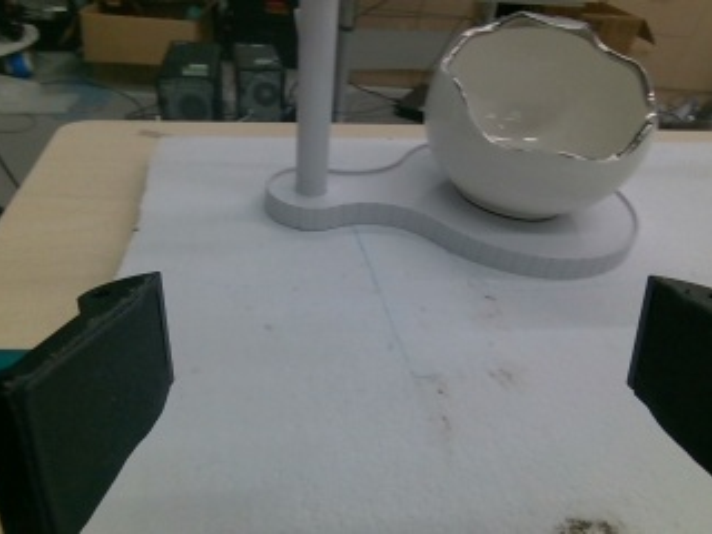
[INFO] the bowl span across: 0.131 m
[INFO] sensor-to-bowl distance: 0.347 m
